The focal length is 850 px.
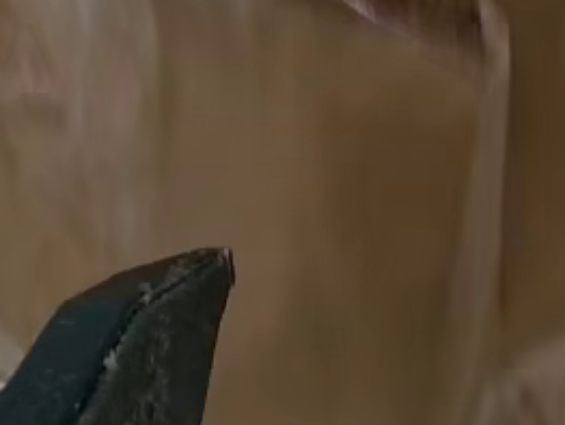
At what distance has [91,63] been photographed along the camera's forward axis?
170 millimetres

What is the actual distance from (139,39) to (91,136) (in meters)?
0.026

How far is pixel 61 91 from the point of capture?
0.179 metres

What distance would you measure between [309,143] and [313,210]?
1.2 centimetres

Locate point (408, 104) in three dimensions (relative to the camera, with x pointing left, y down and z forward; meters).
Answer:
(-0.020, -0.017, 0.135)

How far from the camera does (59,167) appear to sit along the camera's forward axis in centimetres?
18.5

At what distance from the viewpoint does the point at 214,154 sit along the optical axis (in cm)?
15.3

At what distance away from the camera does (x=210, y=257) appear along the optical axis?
99mm

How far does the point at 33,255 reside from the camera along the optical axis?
0.660 ft

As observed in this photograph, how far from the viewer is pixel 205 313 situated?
0.098m

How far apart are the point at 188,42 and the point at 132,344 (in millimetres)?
82

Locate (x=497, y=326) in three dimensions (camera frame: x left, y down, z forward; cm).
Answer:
(-4.0, 2.1, 15.6)

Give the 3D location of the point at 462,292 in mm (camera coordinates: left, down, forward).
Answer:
(-30, 13, 141)

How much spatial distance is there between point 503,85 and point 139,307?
73 mm

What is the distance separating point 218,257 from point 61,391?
0.109 ft

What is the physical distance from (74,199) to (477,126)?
0.091 meters

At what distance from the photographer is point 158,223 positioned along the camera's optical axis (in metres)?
0.167

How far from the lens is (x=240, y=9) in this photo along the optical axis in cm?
15.3
